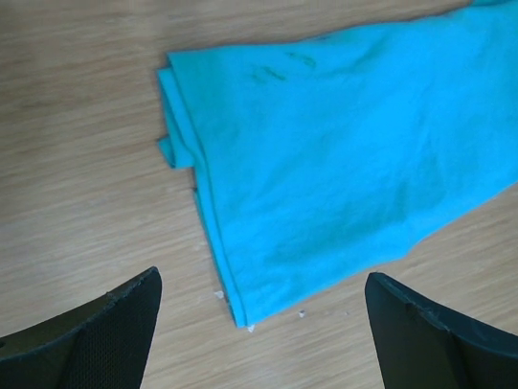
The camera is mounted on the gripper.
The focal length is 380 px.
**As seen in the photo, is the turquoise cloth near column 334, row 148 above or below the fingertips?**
above

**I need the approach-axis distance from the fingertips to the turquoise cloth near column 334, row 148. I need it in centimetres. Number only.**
15

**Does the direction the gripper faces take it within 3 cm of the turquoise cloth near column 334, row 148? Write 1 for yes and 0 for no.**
0

